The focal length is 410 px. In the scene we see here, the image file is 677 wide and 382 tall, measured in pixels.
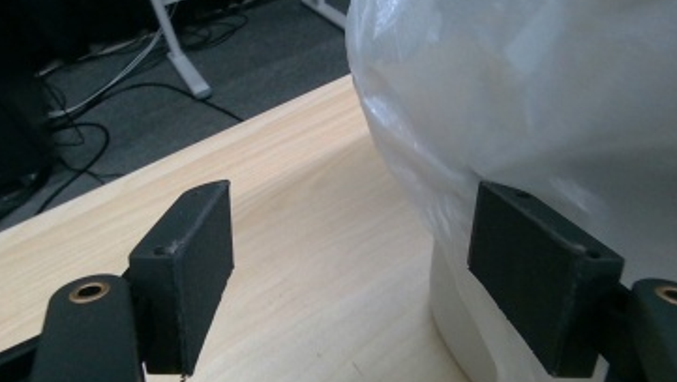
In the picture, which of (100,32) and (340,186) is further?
(100,32)

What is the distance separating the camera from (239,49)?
72.88 inches

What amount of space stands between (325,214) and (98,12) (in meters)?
2.06

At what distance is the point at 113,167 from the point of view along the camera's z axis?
1378mm

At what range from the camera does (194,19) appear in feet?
6.67

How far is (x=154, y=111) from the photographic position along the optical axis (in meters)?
1.58

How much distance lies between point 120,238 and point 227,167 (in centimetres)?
10.0

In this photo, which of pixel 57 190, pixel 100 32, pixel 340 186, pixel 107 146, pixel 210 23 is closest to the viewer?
pixel 340 186

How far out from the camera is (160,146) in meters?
1.43

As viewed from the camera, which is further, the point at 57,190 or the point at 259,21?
the point at 259,21

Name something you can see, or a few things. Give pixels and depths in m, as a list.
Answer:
- white liner (556, 77): 0.086 m

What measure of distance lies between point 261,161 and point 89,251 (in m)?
0.15

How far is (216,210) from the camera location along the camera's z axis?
0.09 m

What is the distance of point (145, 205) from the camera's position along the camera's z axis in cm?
31.8

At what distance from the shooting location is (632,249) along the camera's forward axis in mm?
95

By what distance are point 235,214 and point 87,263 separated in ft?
0.37

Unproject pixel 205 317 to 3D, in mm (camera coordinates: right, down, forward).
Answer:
(-28, 26, 83)

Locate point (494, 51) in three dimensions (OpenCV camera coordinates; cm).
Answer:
(3.4, -3.0, 8.9)
